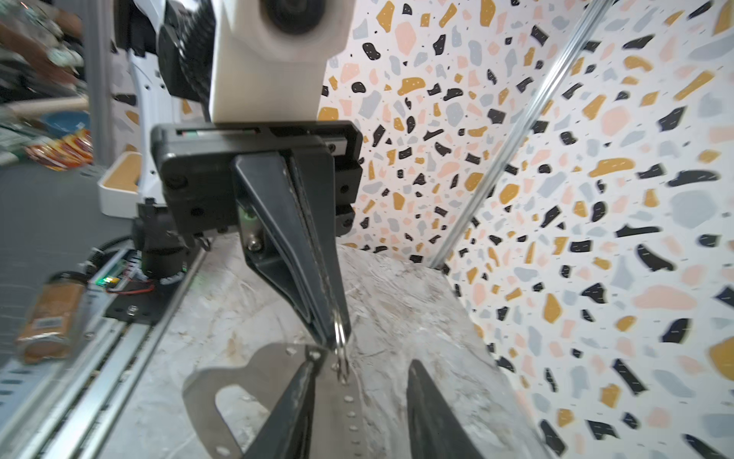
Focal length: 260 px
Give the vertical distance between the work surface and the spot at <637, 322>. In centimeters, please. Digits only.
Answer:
27.5
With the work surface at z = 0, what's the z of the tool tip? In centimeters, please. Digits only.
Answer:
33.0
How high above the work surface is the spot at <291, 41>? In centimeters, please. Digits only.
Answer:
41.3
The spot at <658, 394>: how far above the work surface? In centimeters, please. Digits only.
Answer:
21.1
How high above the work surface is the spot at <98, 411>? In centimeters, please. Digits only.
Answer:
0.0
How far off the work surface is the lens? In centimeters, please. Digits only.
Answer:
41.2
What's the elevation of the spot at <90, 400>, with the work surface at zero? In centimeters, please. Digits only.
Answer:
0.0
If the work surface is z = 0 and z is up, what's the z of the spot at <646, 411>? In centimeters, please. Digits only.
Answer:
17.9
